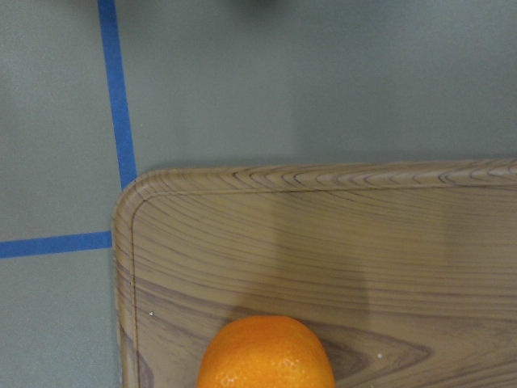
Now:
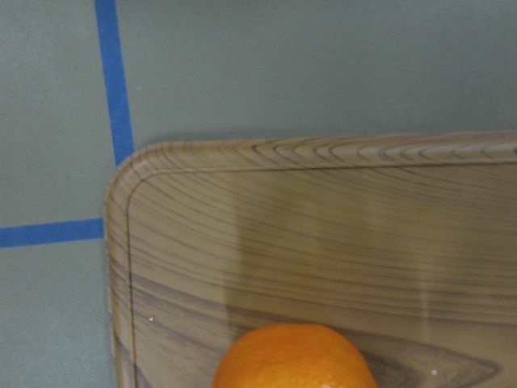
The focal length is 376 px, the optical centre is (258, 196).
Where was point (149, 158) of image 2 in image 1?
[149, 183]
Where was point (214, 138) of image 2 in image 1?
[202, 166]
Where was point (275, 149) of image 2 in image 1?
[251, 176]
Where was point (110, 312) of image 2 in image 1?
[116, 308]
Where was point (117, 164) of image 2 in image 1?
[123, 187]
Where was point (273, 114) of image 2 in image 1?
[250, 147]
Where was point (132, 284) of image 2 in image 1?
[135, 285]
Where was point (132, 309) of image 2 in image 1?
[135, 306]
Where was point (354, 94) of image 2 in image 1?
[314, 132]
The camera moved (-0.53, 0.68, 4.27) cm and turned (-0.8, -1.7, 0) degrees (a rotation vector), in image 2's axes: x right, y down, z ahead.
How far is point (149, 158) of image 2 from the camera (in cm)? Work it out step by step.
Match in image 1: (149, 183)
Lens distortion: small
With the camera's turn undone = (149, 183) rotated by (0.8, 1.7, 0) degrees = (161, 178)
Disparity in y = 178 − 158 = 20 px
Pixels from centre = 178 − 196 = -18 px
Depth = (focal length × move down − pixels from centre × move ahead) ÷ disparity = (376 × 0.68 − (-18) × 4.27) ÷ 20 = (255.68 − (-76.86)) ÷ 20 = 332.54 ÷ 20 = 16.6 cm
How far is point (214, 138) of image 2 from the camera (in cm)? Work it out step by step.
Match in image 1: (202, 166)
Lens distortion: small
With the camera's turn undone = (202, 166) rotated by (0.8, 1.7, 0) degrees = (213, 161)
Disparity in y = 161 − 138 = 23 px
Pixels from centre = 161 − 196 = -35 px
Depth = (focal length × move down − pixels from centre × move ahead) ÷ disparity = (376 × 0.68 − (-35) × 4.27) ÷ 23 = (255.68 − (-149.45)) ÷ 23 = 405.13 ÷ 23 = 17.6 cm
